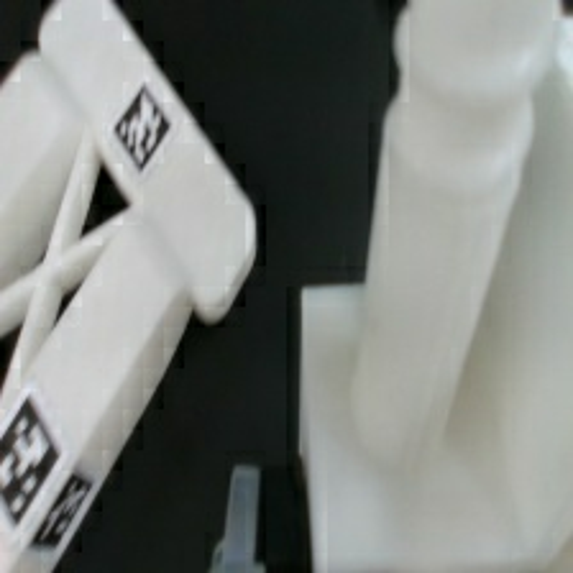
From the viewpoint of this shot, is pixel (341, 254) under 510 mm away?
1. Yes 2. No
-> 1.
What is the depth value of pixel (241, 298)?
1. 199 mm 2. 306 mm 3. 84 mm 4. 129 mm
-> 1.
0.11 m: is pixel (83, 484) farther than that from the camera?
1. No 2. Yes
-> 2.
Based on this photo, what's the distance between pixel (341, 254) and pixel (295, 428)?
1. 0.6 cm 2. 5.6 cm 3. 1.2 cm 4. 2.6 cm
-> 2.
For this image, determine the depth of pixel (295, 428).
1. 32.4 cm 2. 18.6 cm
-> 2.
